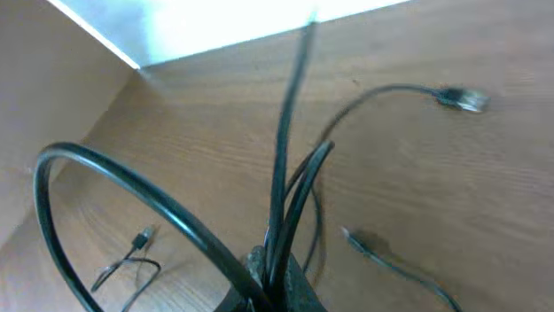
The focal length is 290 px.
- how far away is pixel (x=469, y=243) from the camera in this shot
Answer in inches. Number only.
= 6.8
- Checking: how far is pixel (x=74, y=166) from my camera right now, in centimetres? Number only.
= 75.1
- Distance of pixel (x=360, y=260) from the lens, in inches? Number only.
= 8.0
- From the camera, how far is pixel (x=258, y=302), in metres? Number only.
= 0.062
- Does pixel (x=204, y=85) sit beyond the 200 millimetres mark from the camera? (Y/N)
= Y
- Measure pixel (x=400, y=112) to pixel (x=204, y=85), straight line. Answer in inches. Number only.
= 15.1
